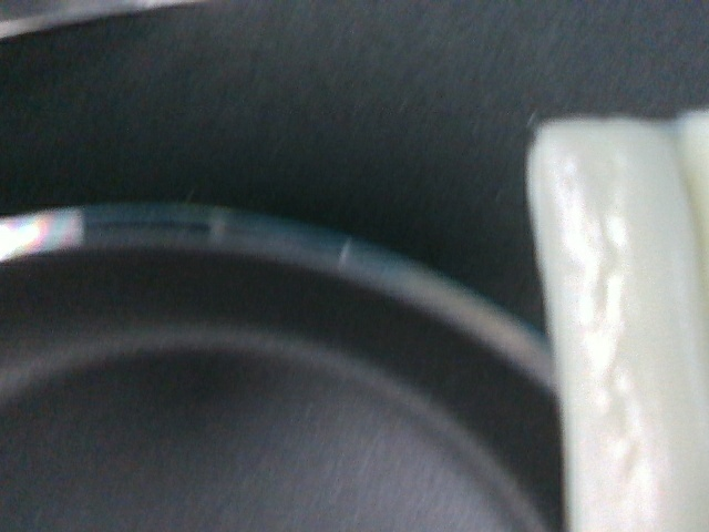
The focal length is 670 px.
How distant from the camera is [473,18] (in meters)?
0.162

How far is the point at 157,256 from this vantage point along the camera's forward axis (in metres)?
0.132

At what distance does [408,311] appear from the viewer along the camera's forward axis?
0.430ft

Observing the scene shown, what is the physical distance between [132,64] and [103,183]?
0.029 meters

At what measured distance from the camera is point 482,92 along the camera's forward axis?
0.533ft

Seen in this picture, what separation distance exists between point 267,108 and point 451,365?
7.5 cm

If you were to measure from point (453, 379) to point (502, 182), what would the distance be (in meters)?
0.050

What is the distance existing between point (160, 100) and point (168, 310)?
0.051 meters

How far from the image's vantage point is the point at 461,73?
0.163 meters

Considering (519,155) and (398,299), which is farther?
(519,155)

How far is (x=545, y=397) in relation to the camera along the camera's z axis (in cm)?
13.0

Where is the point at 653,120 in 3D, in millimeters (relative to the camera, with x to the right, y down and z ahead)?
(71, -35, 162)

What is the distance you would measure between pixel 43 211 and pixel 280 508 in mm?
91

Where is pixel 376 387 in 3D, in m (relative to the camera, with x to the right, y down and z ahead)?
(0.005, 0.028, 0.158)

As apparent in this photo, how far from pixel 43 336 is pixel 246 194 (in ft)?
0.185

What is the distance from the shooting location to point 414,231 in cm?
16.2

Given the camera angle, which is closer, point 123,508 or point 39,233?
point 39,233

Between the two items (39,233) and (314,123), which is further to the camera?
(314,123)

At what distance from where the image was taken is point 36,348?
0.158m

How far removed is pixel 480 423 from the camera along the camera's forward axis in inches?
5.91

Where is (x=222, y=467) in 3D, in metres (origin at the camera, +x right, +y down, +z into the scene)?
(-0.032, 0.048, 0.163)
